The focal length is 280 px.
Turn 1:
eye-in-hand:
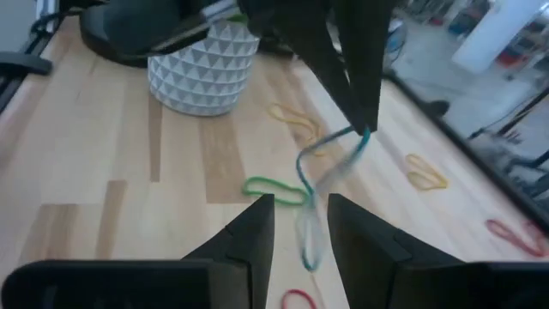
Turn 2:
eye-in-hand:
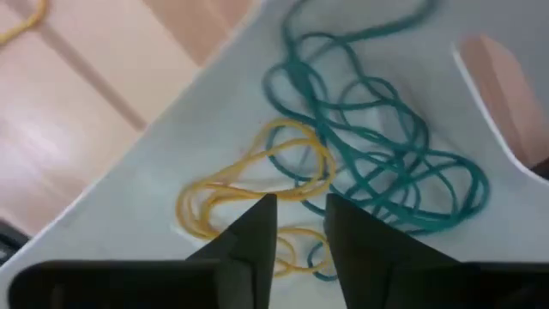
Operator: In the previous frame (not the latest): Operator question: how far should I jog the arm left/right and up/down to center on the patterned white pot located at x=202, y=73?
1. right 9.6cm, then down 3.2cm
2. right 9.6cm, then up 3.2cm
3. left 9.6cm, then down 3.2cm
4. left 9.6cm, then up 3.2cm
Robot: 4. left 9.6cm, then up 3.2cm
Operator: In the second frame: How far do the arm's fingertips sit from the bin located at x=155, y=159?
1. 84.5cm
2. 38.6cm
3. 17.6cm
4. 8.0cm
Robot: 4. 8.0cm
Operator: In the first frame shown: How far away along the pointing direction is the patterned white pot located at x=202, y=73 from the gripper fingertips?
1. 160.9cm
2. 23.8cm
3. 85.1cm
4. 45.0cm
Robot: 2. 23.8cm
